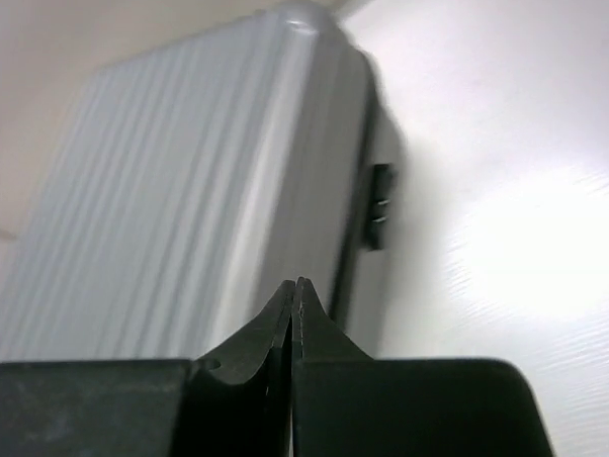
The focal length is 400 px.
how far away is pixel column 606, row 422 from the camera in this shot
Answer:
0.292 m.
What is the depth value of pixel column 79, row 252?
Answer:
0.345 m.
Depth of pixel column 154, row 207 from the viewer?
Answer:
0.312 m.
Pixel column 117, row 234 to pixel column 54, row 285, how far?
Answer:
0.086 m.
